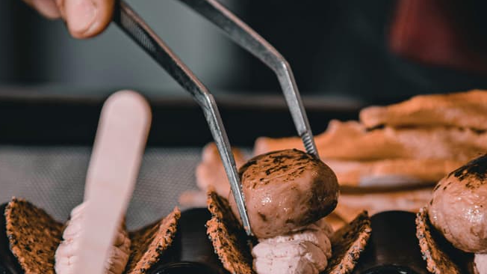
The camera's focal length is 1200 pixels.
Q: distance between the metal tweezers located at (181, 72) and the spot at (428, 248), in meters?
0.082 m

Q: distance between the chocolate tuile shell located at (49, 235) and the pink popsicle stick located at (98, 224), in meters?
0.088 m

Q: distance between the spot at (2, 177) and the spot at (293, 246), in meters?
0.176 m

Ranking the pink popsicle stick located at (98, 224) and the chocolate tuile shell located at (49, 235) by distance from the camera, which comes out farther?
the chocolate tuile shell

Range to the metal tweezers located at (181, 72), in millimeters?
324 mm

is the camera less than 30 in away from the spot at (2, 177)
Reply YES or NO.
YES

